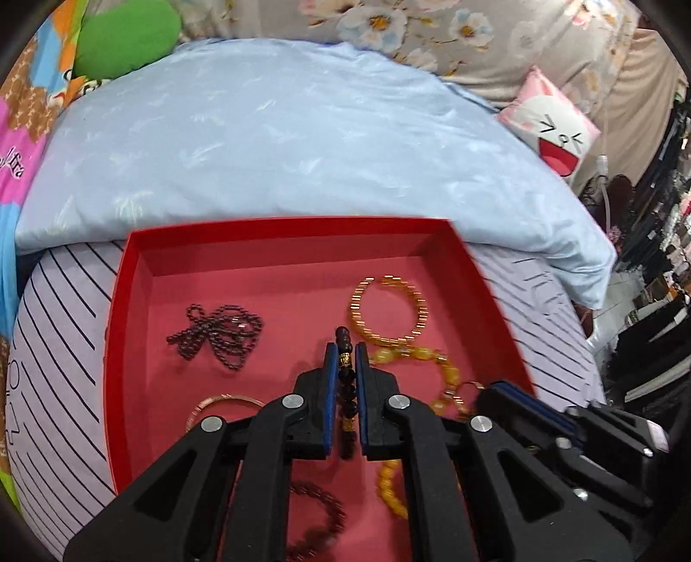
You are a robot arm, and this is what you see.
### need distance the surface at (179,353) to the surface at (417,445)
Measure in mm. Roughly is fine. Answer in JSON.
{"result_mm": 148}

### What's the distance from my viewpoint to the surface at (452,324)? Measure in mm. Roughly is fine. Answer in JSON.
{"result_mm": 203}

### When you look at this picture and think about how far things are from the camera, which would you say is nearer, the surface at (298,328) or the surface at (354,247)? Answer in JSON.
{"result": "surface at (298,328)"}

### Estimate how far the surface at (459,354) lies from the surface at (298,328) in the physical scene. Measure in mm. Roughly is fine. Answer in JSON.
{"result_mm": 126}

### is the surface at (459,354) closer than 83 mm to the camera
Answer in JSON.
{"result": false}

### how about the surface at (179,353), is it farther than 300 mm from the camera
Answer in JSON.
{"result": false}

### How far from the camera would you say the surface at (564,231) is? Measure in mm. Roughly is fine. Answer in JSON.
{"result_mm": 326}

